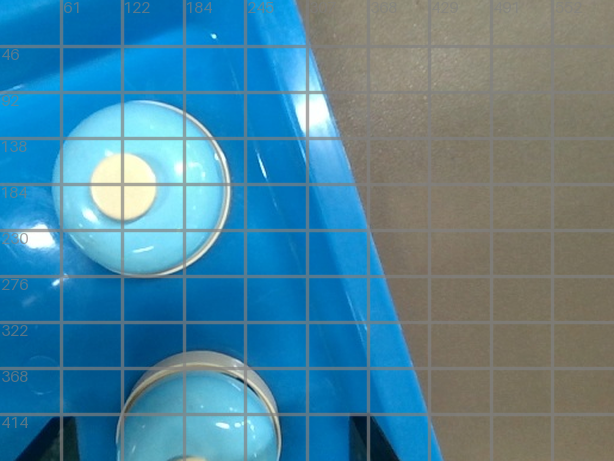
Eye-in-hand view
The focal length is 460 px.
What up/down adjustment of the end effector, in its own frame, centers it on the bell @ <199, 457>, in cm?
down: 0.4 centimetres
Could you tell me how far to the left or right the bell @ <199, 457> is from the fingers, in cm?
left: 0.4 centimetres
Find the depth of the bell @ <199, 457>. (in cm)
roughly 15.0 centimetres
